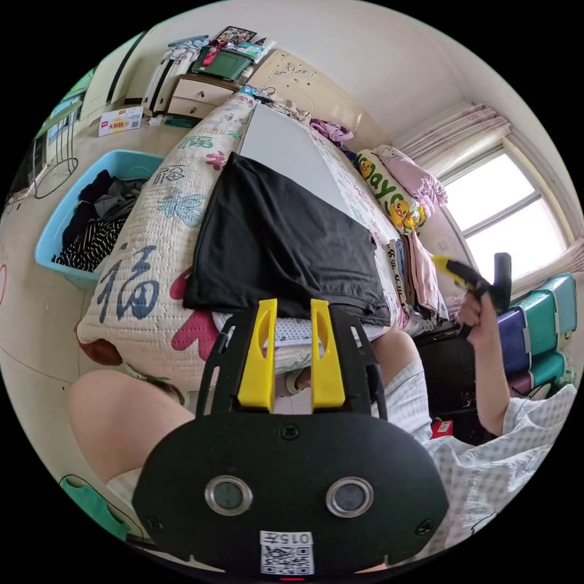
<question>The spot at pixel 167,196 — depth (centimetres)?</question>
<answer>20.7cm</answer>
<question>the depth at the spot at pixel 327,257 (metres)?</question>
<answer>0.367m</answer>
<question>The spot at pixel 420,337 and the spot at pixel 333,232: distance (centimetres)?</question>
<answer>113.2cm</answer>
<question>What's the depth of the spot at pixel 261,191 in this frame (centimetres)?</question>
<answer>30.1cm</answer>
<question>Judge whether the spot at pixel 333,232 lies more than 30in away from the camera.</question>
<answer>nope</answer>
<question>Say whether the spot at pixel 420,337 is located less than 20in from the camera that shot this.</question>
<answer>nope</answer>
